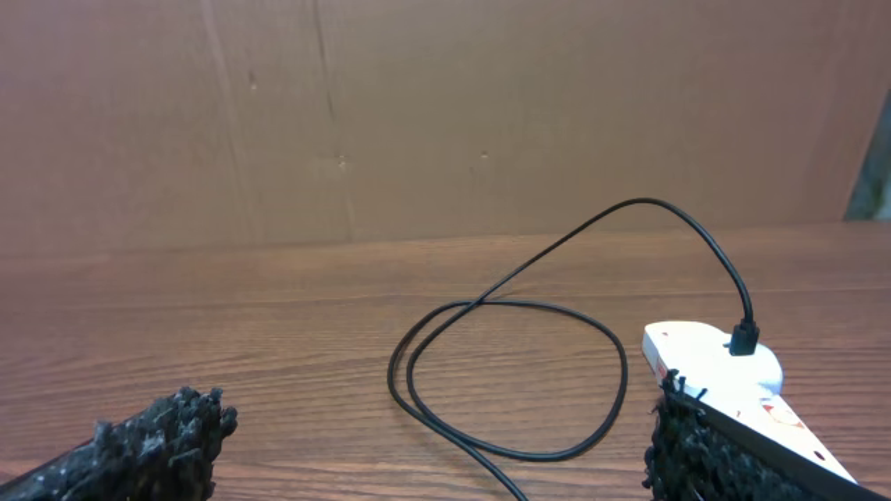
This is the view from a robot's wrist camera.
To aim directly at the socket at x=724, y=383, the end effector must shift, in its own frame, down.
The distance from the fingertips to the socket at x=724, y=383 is 26.1 cm.
